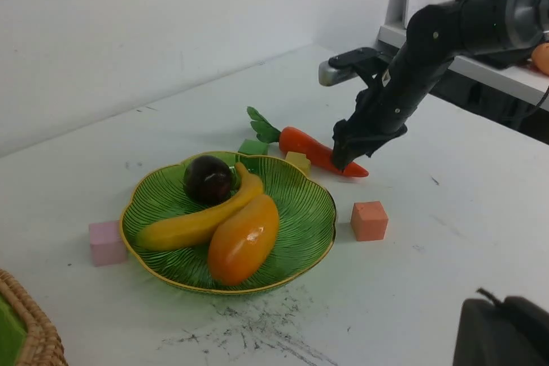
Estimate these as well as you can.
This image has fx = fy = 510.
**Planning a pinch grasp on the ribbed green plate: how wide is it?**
about 9.7 inches

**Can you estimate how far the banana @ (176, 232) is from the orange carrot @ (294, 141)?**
about 9.6 inches

